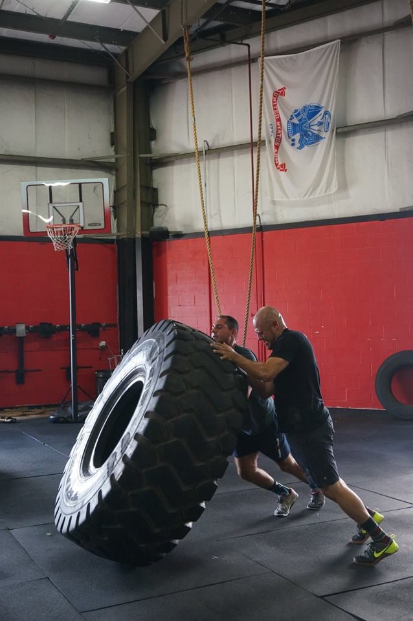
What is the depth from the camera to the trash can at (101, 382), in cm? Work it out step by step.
Edges: (96, 370), (97, 396)
True size across the line of sight: about 39.7 cm
Apparent size = sqrt((97 - 96)^2 + (396 - 370)^2) = 26 px
Focal length: about 640 px
Distance = focal length * true size / apparent size = 640 * 39.7 / 26 = 977.2 cm
